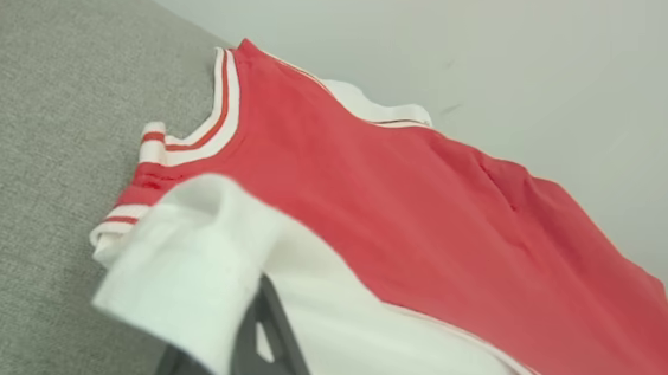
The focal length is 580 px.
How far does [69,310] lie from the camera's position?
0.163 metres

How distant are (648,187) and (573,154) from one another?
100 millimetres

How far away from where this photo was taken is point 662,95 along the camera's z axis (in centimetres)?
64.8

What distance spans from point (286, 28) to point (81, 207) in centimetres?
42.0

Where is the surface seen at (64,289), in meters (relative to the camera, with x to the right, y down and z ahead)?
(-0.084, 0.031, 0.167)

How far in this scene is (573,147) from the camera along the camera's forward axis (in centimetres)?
66.8

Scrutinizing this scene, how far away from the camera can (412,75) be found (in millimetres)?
616

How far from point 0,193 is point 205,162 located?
0.308ft

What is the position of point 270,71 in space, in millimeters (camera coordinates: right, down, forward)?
(-37, -67, 348)

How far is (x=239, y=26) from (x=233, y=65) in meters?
0.248

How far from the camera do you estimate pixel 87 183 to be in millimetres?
205

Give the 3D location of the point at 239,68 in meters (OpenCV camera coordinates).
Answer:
(-0.055, -0.069, 0.344)

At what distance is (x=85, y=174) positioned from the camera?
0.208m

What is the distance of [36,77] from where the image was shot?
9.28 inches

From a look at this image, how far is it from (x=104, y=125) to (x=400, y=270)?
0.471 ft

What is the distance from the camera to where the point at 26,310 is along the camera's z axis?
0.155 m

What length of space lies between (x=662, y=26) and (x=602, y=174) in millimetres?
155

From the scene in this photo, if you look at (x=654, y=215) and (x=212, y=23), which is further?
(x=654, y=215)

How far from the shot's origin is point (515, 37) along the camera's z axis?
0.607 metres
